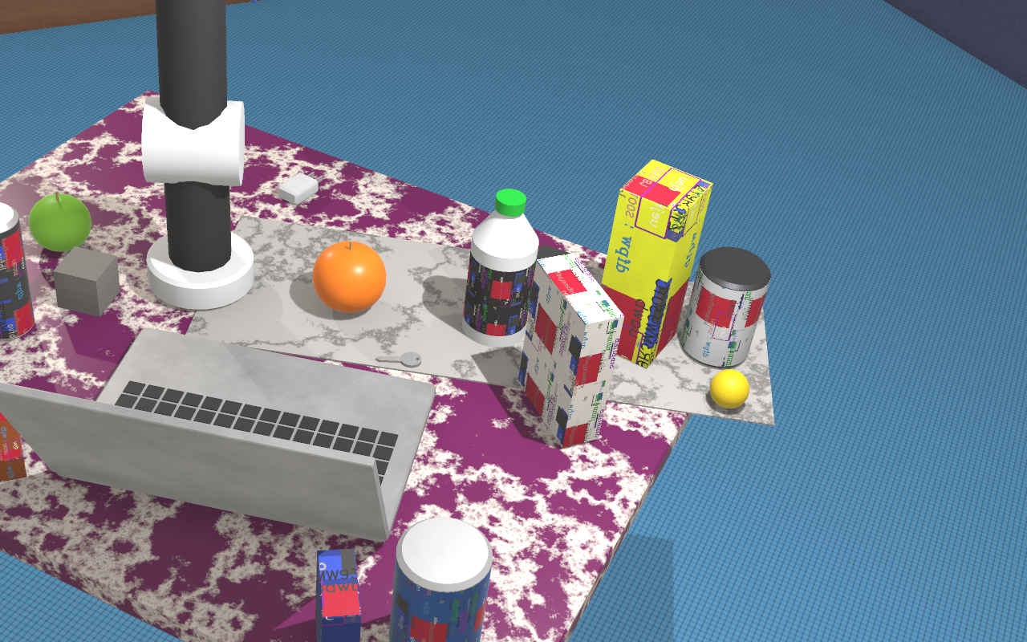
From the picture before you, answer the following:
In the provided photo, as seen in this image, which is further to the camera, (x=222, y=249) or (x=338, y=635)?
(x=222, y=249)

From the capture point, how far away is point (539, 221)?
3.008 metres

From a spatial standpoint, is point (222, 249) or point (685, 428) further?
point (685, 428)

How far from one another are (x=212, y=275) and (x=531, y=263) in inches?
13.03

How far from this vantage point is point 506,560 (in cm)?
111.7

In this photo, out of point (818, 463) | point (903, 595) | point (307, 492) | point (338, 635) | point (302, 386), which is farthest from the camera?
point (818, 463)

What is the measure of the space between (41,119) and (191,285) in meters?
2.025

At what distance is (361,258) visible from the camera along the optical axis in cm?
131.7

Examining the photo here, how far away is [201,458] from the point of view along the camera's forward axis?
1007 mm

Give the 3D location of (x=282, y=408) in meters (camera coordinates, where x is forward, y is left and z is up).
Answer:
(1.215, 0.220, -0.083)

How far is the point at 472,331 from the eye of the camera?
4.385ft

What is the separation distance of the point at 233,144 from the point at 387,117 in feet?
6.895

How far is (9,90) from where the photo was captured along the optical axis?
3.192 m

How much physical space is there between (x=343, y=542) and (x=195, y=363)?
262mm

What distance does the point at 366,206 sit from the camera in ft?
4.977

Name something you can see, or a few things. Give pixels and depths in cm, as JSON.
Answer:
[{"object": "laptop", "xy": [231, 455], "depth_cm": 98.4}, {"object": "block", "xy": [87, 281], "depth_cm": 128.1}]

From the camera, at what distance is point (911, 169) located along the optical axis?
339.8 cm

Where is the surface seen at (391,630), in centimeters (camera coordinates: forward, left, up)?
(101.6, 9.6, -24.5)
